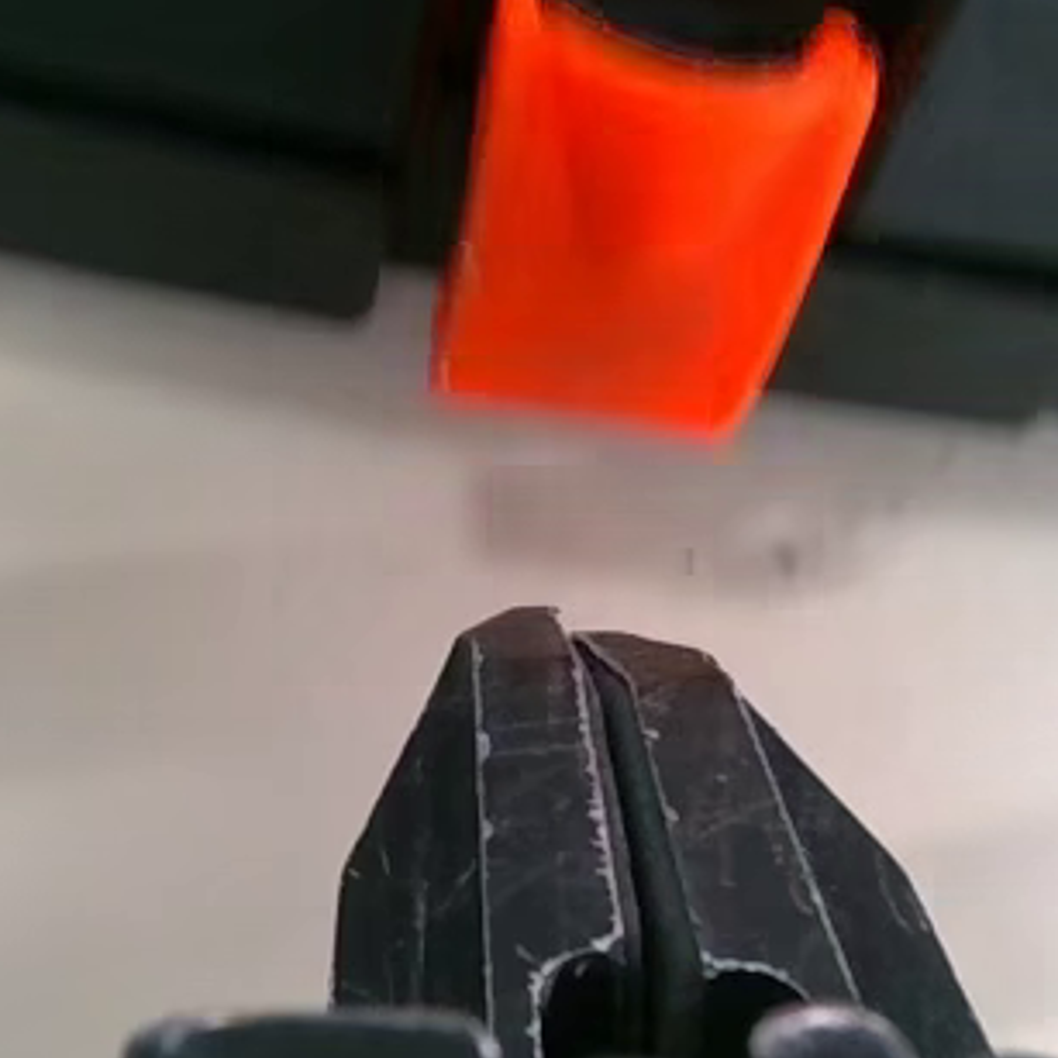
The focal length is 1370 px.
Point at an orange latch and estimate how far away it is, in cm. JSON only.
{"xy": [656, 191], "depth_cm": 10.7}
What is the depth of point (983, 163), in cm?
11.6
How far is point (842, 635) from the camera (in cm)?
14.0
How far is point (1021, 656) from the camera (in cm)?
14.3
